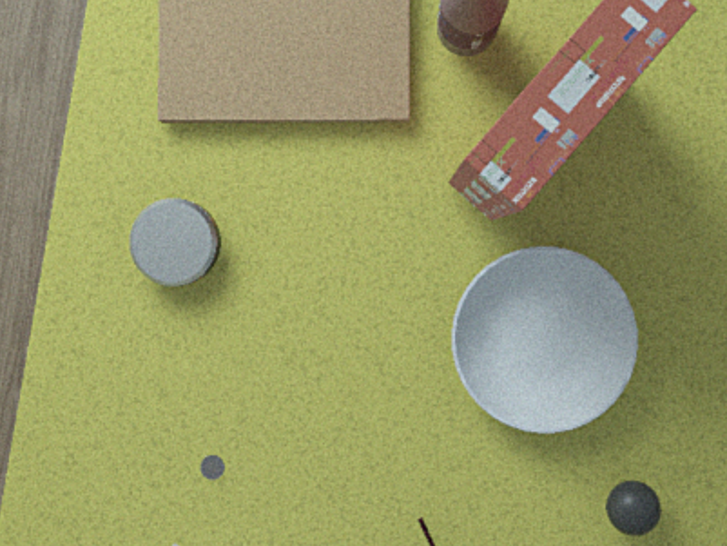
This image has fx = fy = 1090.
Which of these is closer to the viewer: the bowl at (544, 340) or the bottle at (472, 4)?
Answer: bottle
Camera distance of the spot at (532, 392) (cm)? Just the number.
Answer: 106.9
what is distance of the ball at (633, 508) to the camera
I need it in cm. Just the number.
Answer: 102.6
Work out how far the spot at (550, 412) is from the camera's viewpoint. I need it in cm. Just the number.
Answer: 105.7
I need to know: is the spot at (488, 338) over 80 cm from the camera? Return a boolean.
Answer: true
